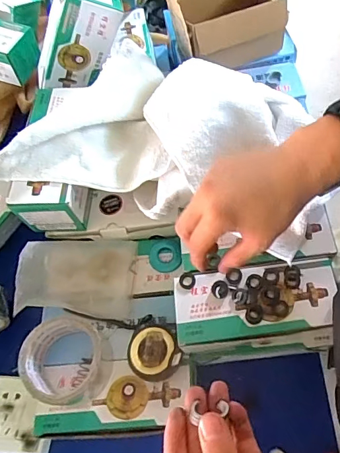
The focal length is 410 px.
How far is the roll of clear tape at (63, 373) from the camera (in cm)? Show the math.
Edge pixels: (17, 359), (108, 359)
True size ≈ 10.5 cm
Apparent size = 108 − 17 = 91 px
Distance = focal length × true size / apparent size = 410 × 10.5 / 91 = 47.3 cm
